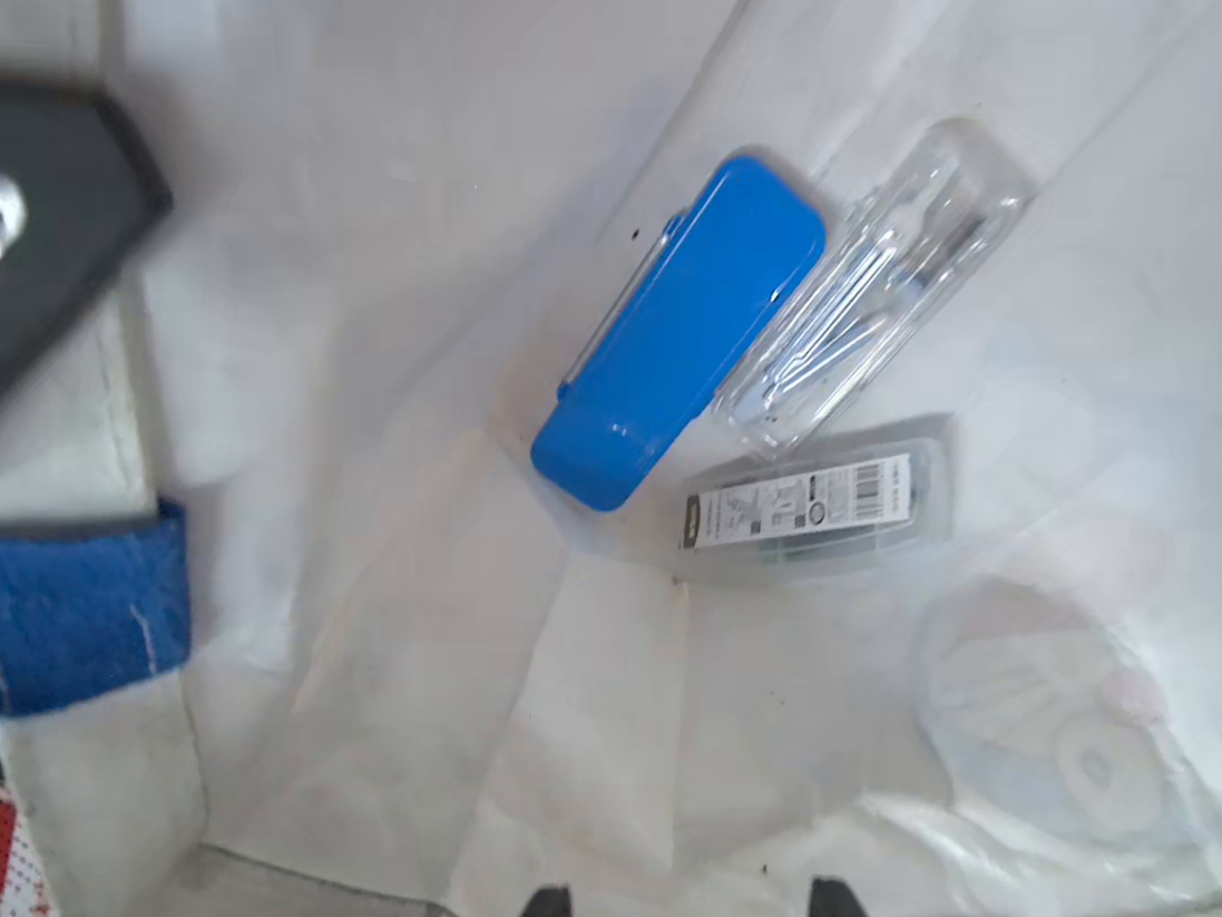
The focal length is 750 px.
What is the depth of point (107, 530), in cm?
12.7
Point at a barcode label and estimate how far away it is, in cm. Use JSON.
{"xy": [847, 495], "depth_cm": 28.3}
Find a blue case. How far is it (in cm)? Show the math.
Position in the image: (743, 244)
Endpoints: (557, 485), (788, 183)
Span in pixels = sqrt((788 - 557)^2 + (485 - 183)^2) = 380 px
True span ≈ 14.0 cm
Depth = focal length * true span / span in pixels = 750 * 14.0 / 380 = 27.6 cm
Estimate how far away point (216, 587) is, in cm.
15.7
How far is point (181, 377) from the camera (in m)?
0.126
